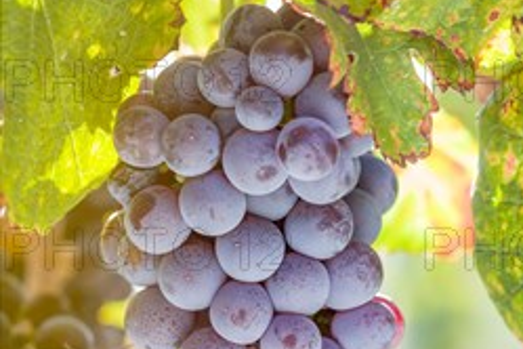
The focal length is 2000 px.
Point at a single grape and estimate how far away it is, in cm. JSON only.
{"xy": [192, 274], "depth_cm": 44.5}
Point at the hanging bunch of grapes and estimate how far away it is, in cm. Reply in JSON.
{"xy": [274, 301], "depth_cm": 45.0}
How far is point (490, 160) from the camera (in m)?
0.465
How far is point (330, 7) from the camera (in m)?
0.430
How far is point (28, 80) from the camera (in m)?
0.446
